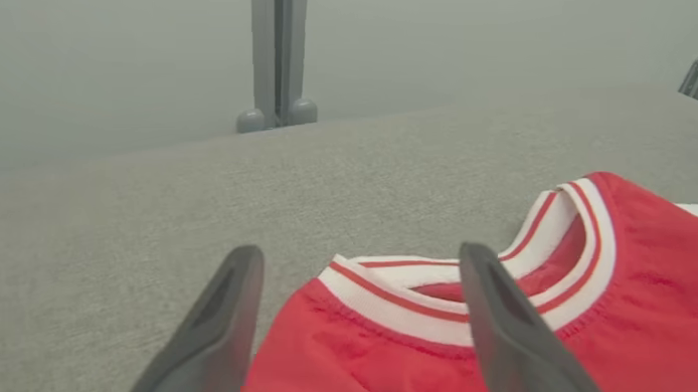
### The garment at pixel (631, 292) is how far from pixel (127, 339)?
0.205 m

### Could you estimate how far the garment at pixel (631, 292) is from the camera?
0.198 m

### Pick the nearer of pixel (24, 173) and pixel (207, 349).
pixel (207, 349)

